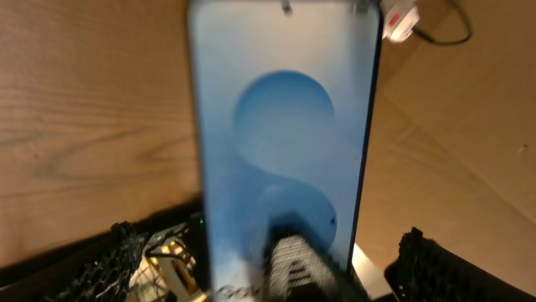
The axial distance from the jaws to the phone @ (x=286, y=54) is 3.3 cm.
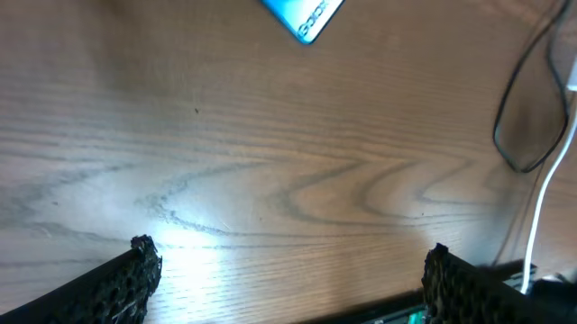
The axial distance from the jaws to the phone is 19.2 cm.
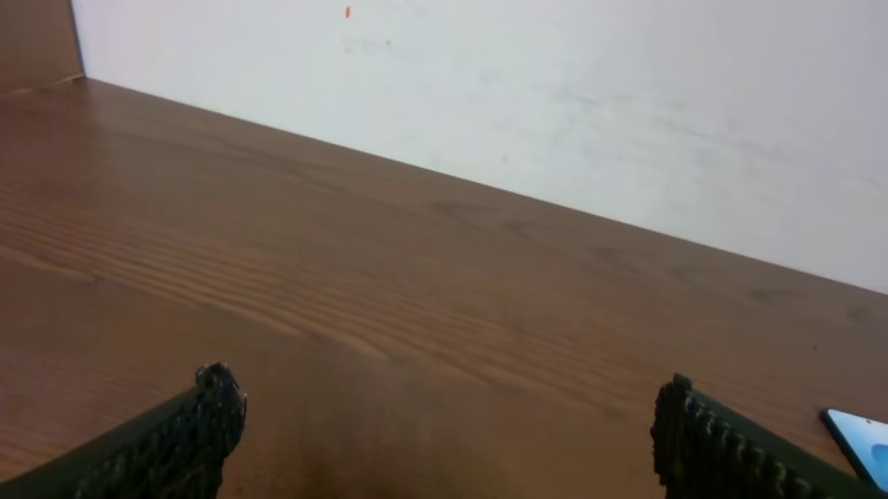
The axial distance from the jaws to the phone is 19.0 cm.
